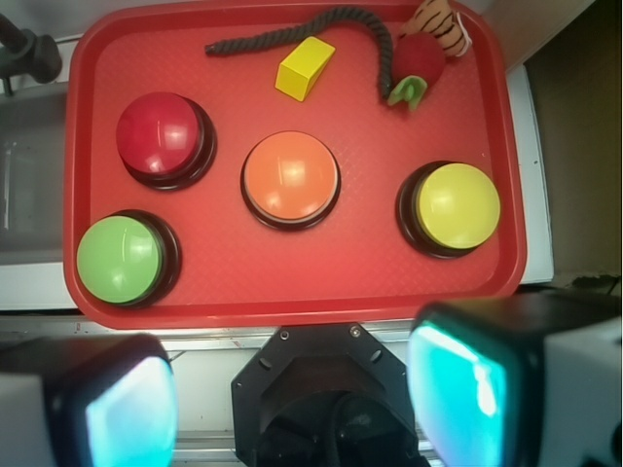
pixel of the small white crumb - Can't see any small white crumb.
the point at 394,267 distance from viewpoint - 11.4 inches.
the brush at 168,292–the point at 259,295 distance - Not in this picture.
the point at 564,234 depth - 11.3 inches.
pixel of the orange button - 290,177
